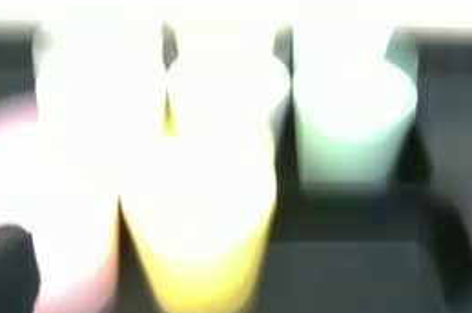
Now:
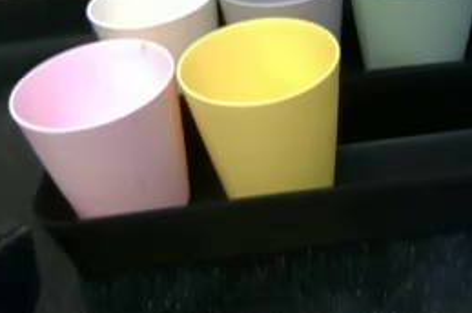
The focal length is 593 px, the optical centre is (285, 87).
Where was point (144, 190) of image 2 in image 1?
[74, 298]
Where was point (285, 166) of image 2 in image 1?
[212, 290]
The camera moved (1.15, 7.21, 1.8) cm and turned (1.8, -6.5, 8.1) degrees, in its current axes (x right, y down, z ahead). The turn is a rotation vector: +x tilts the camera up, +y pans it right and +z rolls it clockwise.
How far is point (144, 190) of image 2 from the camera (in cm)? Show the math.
Match in image 1: (74, 298)
Lens distortion: small
Without the rotation = (74, 298) rotated by (-1.8, 6.5, -8.1) degrees = (177, 335)
Disparity in y = 335 − 190 = 145 px
Pixels from centre = 335 − 87 = 248 px
Depth = (focal length × move down − pixels from centre × move ahead) ÷ disparity = (593 × 7.21 − 248 × 1.8) ÷ 145 = (4275.53 − 446.4) ÷ 145 = 3829.13 ÷ 145 = 26.4 cm
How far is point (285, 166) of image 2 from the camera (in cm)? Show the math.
Match in image 1: (212, 290)
Lens distortion: small
Without the rotation = (212, 290) rotated by (-1.8, 6.5, -8.1) degrees = (310, 314)
Disparity in y = 314 − 166 = 148 px
Pixels from centre = 314 − 87 = 227 px
Depth = (focal length × move down − pixels from centre × move ahead) ÷ disparity = (593 × 7.21 − 227 × 1.8) ÷ 148 = (4275.53 − 408.6) ÷ 148 = 3866.93 ÷ 148 = 26.1 cm
